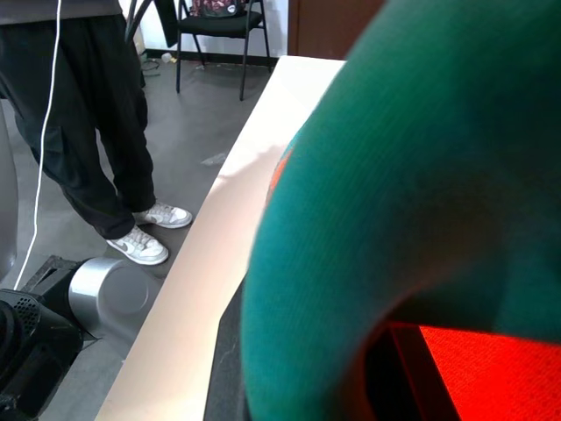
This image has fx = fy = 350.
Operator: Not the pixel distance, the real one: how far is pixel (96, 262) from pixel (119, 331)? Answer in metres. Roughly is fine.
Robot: 0.08
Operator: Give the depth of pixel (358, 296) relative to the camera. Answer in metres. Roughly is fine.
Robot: 0.05
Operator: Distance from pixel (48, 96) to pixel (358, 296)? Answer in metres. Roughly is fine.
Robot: 0.91
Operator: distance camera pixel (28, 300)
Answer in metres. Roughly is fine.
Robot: 0.27
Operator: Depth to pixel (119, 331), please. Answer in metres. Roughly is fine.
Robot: 0.38
